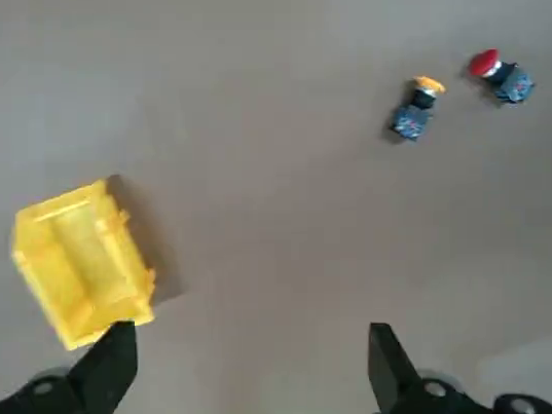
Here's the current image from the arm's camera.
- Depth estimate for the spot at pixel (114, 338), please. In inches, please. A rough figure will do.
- 5 inches from the camera.
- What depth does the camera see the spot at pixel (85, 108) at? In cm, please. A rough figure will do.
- Approximately 48 centimetres.
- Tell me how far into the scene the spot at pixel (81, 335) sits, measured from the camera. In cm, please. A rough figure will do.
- I'd estimate 51 centimetres.
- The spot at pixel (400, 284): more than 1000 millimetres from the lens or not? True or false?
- False.
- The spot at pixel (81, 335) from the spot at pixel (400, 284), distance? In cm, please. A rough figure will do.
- It comes to 44 centimetres.
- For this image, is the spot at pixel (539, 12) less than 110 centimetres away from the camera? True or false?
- True.
